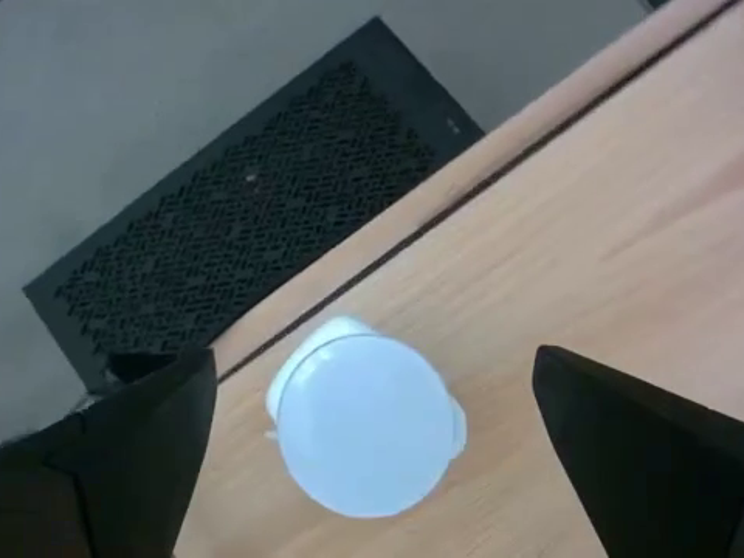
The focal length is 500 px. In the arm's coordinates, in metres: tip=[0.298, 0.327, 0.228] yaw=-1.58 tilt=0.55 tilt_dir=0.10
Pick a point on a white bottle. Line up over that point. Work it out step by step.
White bottle: at (361, 419)
Going straight down, the gripper lands at: (374, 373)
Offset right in the picture ~ -0.003 m
Offset up in the picture ~ -0.011 m
Picture right, in the arm's axes = (cos(yaw), sin(yaw)) = (cos(-1.58), sin(-1.58)) = (-0.009, -1.000)
Picture up, in the arm's axes = (-sin(yaw), cos(yaw)) = (1.000, -0.009)
Move = offset right * picture right + offset up * picture up = -0.003 * (-0.009, -1.000) + (-0.011) * (1.000, -0.009) = (-0.011, 0.003) m
Target = tip + move = (0.298, 0.327) + (-0.011, 0.003) = (0.287, 0.330) m
Distance to move = sqrt((-0.011)**2 + 0.003**2) = 0.011 m
Lined up before the move (within 0.02 m)? 0.011 < 0.02, so yes
